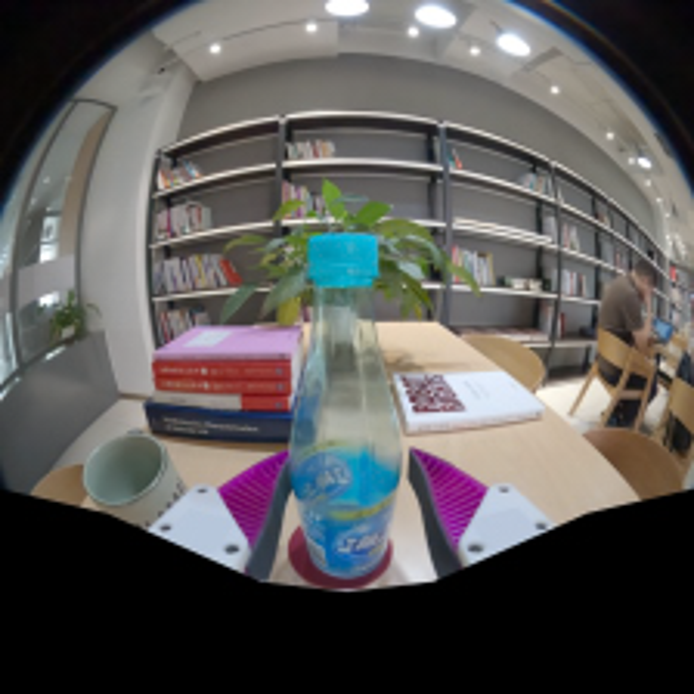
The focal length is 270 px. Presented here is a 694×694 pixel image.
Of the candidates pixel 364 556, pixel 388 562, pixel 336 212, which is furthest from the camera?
pixel 336 212

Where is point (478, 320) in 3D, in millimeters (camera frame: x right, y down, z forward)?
(1094, -214, 2081)

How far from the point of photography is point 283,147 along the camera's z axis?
4.614 ft

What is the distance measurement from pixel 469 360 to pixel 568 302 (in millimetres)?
2476

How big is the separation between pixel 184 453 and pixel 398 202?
200.3 centimetres

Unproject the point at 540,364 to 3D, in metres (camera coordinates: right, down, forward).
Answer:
(0.526, 0.049, 0.600)

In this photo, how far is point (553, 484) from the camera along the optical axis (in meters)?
0.211

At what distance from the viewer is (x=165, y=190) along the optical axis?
1.409 m

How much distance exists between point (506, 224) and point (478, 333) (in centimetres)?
98.2

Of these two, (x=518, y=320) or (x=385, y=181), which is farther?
(x=518, y=320)

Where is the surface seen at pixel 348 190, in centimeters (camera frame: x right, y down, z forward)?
(0.3, -113.4, 174.3)

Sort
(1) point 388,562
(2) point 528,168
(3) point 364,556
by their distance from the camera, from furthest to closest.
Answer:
1. (2) point 528,168
2. (1) point 388,562
3. (3) point 364,556

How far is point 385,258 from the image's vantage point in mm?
407

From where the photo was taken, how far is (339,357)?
114mm

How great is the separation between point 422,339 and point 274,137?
1.976m

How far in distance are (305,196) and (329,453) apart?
71.92 inches

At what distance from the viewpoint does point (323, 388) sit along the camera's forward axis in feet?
0.376

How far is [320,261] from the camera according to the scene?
4.10 inches

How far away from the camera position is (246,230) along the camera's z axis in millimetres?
1791

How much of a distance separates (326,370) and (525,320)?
2.586m

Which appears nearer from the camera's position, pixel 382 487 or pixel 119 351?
pixel 382 487

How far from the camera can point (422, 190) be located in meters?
1.752

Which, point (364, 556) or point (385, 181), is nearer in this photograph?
point (364, 556)
